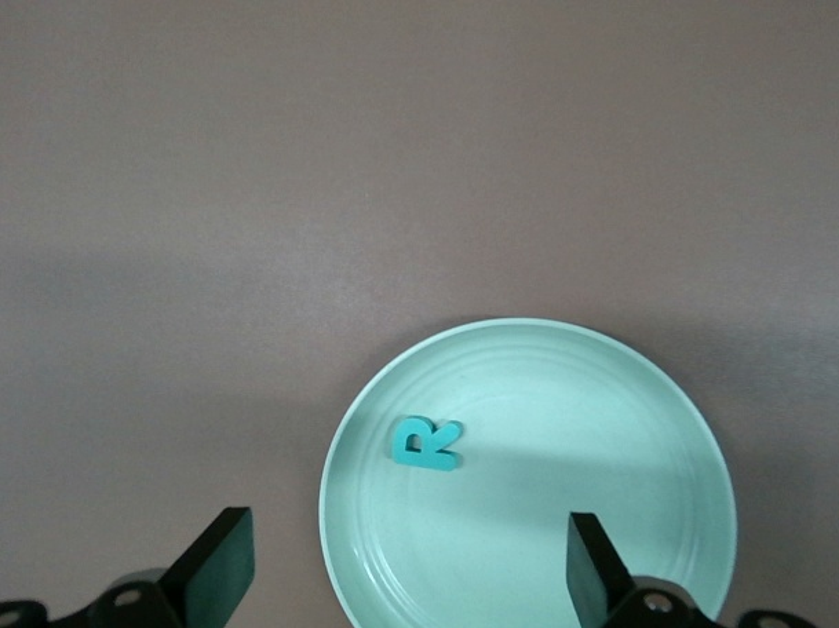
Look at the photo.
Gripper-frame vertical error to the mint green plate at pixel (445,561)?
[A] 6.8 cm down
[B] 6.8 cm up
[A]
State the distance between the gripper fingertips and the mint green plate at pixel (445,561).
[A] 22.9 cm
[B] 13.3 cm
[B]
